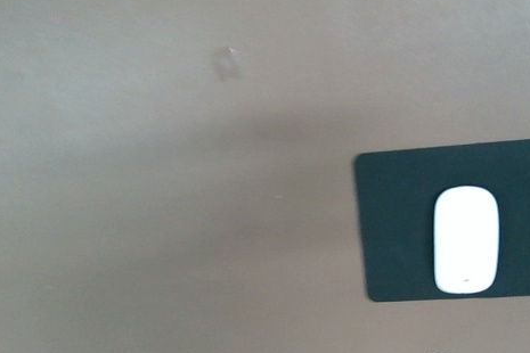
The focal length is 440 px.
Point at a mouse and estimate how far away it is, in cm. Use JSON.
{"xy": [466, 227], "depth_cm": 42.9}
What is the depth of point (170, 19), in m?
0.407
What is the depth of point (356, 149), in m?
0.425
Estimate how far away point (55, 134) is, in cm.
45.9
